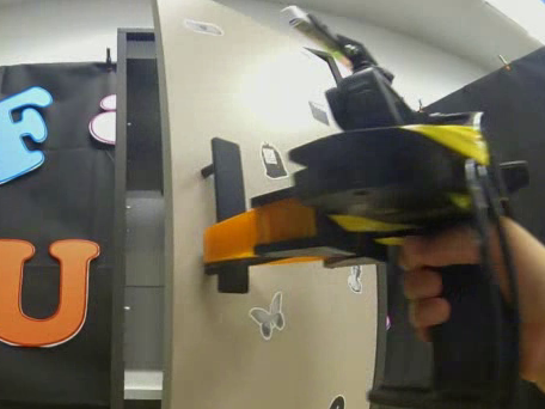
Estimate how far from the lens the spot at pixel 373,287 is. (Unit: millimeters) About 529 mm.
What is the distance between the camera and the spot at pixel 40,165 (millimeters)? Roughly 890 mm from the viewpoint.
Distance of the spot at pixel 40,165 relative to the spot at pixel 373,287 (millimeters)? I get 874 mm.
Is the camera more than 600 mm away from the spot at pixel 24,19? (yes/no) Yes
